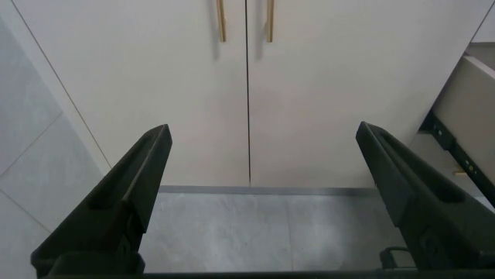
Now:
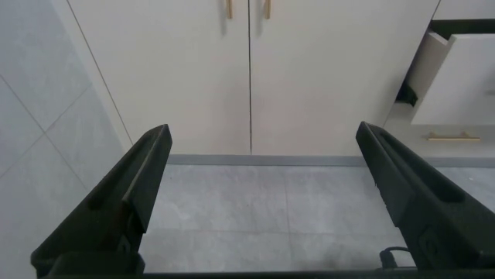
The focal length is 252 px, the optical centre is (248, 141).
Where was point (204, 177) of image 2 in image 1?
[198, 208]
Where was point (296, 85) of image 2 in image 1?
[303, 115]
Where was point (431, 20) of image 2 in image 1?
[470, 43]
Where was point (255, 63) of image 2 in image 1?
[254, 90]
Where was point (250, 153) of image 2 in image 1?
[250, 184]
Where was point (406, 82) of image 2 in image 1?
[433, 111]
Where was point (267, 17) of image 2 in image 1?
[269, 40]
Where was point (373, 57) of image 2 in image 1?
[396, 85]
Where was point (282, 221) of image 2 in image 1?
[286, 264]
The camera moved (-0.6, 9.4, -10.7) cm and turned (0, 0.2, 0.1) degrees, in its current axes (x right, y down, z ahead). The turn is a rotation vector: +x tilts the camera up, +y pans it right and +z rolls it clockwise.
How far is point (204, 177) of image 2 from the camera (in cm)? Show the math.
Same point in image 1: (198, 208)
Lens distortion: small
With the camera's turn undone = (198, 208) rotated by (0, -0.2, -0.1) degrees = (197, 208)
Shift in y = 208 − 177 = 31 px
Pixels from centre = 208 − 141 = 67 px
Depth = (focal length × move down − pixels from centre × move ahead) ÷ shift = (252 × 9.4 − 67 × (-10.7)) ÷ 31 = (2368.8 − (-716.9)) ÷ 31 = 3085.7 ÷ 31 = 99.5 cm
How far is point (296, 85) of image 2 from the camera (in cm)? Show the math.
Same point in image 1: (303, 115)
Lens distortion: small
With the camera's turn undone = (303, 115) rotated by (0, -0.2, -0.1) degrees = (302, 115)
Shift in y = 115 − 85 = 30 px
Pixels from centre = 115 − 141 = -26 px
Depth = (focal length × move down − pixels from centre × move ahead) ÷ shift = (252 × 9.4 − (-26) × (-10.7)) ÷ 30 = (2368.8 − 278.2) ÷ 30 = 2090.6 ÷ 30 = 69.7 cm
